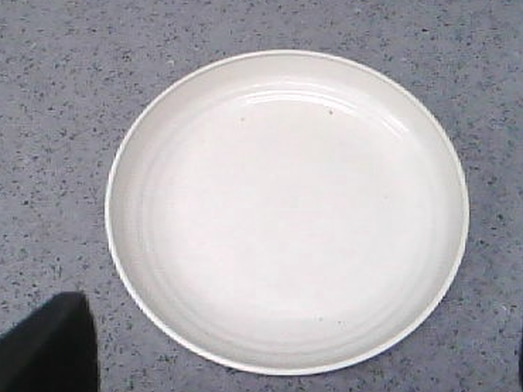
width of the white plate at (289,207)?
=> 194 millimetres.
